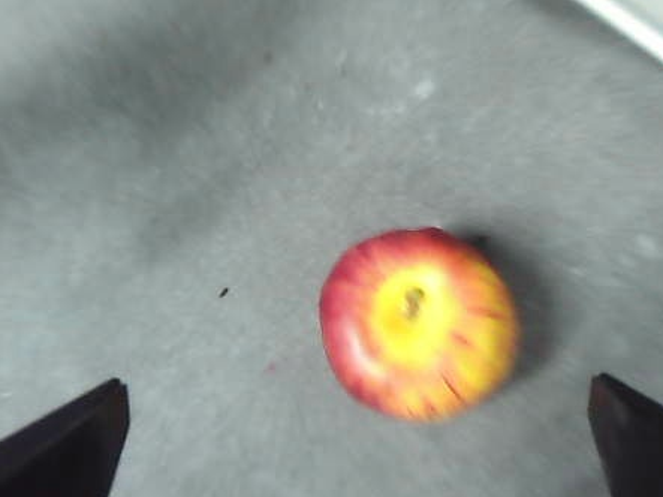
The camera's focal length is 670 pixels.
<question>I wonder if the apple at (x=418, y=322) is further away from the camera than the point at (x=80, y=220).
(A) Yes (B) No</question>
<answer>B</answer>
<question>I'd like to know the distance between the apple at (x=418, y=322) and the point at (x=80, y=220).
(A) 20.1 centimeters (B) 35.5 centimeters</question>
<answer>A</answer>
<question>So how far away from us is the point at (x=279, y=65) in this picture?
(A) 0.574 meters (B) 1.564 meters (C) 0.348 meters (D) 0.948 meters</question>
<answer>C</answer>
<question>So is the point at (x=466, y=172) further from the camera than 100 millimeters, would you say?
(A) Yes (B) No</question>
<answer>A</answer>
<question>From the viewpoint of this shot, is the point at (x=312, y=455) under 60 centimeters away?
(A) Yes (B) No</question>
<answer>A</answer>
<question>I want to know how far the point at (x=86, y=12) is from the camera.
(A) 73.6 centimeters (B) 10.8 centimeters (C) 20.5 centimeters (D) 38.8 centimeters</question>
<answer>D</answer>
